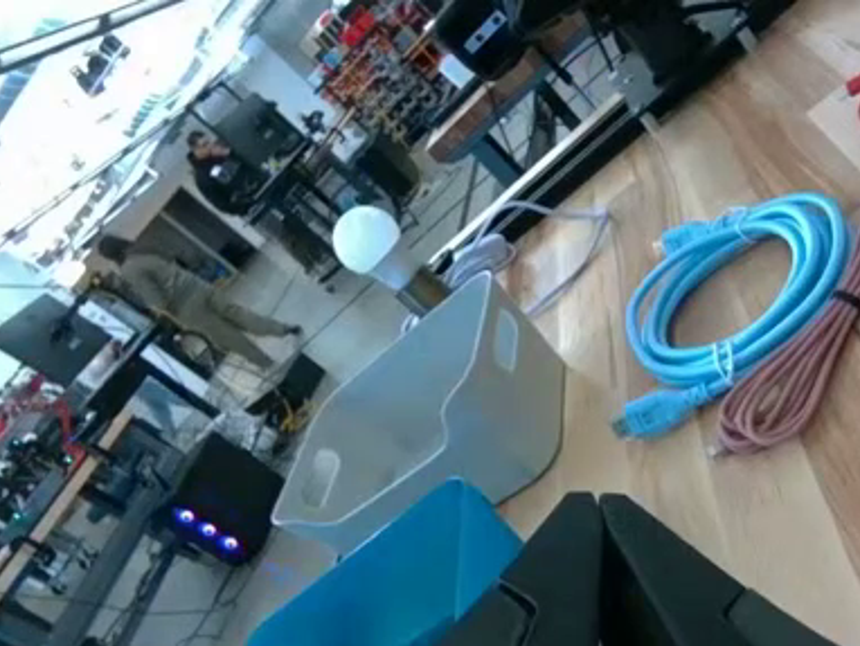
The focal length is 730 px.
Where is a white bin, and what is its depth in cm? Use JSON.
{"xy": [417, 413], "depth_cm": 57.6}
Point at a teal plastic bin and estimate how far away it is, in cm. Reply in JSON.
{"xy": [359, 626], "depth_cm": 42.3}
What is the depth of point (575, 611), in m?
0.069
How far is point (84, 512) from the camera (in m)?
3.392
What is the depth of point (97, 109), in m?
4.595
